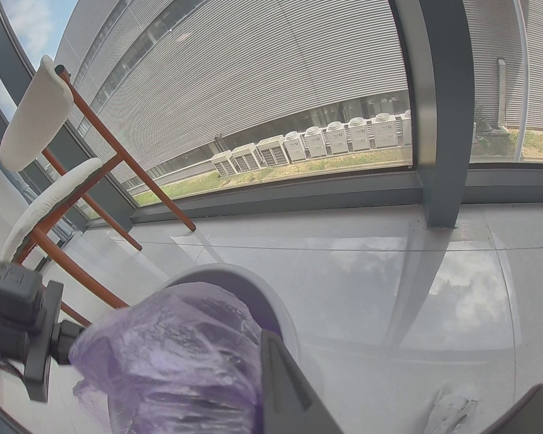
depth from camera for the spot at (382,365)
Roughly 10.0 inches.
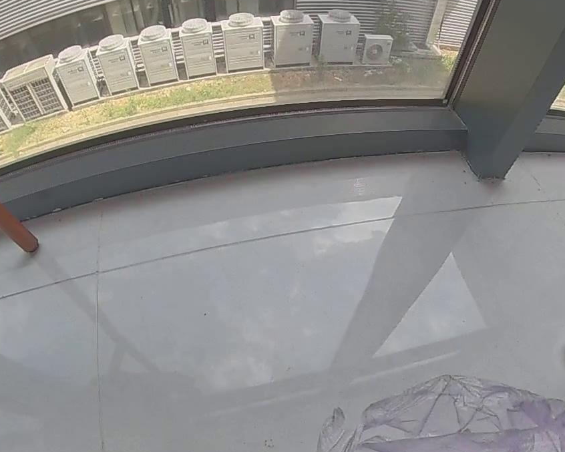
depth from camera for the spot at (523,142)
Roughly 20.0 inches.
